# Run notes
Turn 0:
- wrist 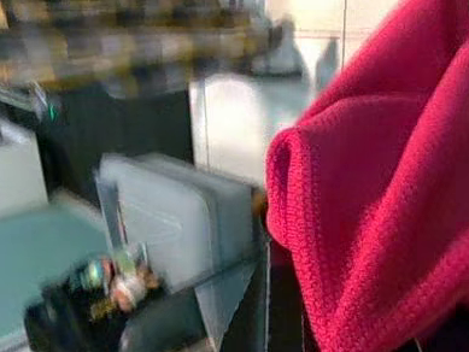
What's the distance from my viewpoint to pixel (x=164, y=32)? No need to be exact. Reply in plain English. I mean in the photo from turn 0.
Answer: The distance from the camera to pixel (x=164, y=32) is 110 cm.
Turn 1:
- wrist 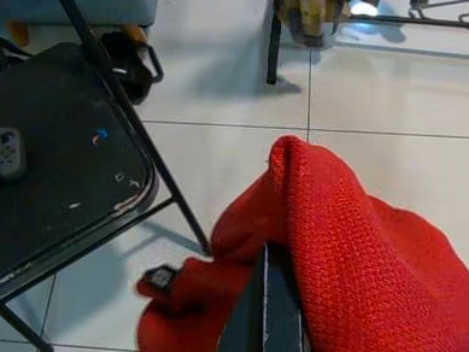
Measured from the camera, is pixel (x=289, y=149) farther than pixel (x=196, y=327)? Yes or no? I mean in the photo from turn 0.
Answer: No.
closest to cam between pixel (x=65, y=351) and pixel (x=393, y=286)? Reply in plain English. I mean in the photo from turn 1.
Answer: Checking pixel (x=65, y=351) against pixel (x=393, y=286), the one with less depth is pixel (x=393, y=286).
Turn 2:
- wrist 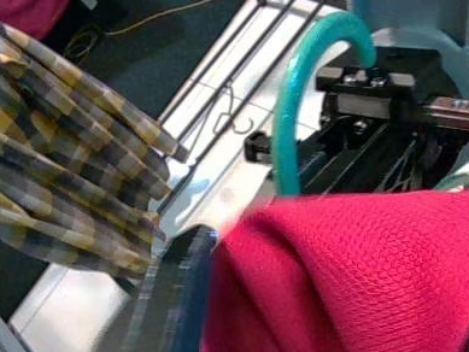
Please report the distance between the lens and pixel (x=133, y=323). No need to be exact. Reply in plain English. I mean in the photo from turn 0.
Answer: The depth at pixel (x=133, y=323) is 89 cm.
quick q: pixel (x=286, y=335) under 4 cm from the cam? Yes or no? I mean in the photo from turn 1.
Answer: No.
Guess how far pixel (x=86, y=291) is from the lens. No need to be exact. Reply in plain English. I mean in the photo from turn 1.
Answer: From the look of it, pixel (x=86, y=291) is 106 cm from the camera.
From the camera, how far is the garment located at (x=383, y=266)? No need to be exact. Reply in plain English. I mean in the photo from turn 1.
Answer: From the lens, the garment located at (x=383, y=266) is about 7 cm away.
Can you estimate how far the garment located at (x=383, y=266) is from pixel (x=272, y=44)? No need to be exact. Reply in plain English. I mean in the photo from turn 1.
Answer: Pixel (x=272, y=44) and the garment located at (x=383, y=266) sit about 119 cm from each other.
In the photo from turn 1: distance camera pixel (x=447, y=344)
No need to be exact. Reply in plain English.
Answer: Pixel (x=447, y=344) has a depth from the camera of 7 cm.
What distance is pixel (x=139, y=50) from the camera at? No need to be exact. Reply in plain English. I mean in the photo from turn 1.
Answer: The distance from the camera to pixel (x=139, y=50) is 129 cm.
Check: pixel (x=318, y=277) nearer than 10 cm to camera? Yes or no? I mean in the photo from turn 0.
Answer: Yes.
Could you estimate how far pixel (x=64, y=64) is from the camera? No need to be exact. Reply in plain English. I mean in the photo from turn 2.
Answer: The range from the camera to pixel (x=64, y=64) is 113 cm.
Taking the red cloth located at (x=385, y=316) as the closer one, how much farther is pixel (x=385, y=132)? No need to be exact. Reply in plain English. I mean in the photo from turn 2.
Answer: Relative to the red cloth located at (x=385, y=316), pixel (x=385, y=132) is further back by 10 cm.
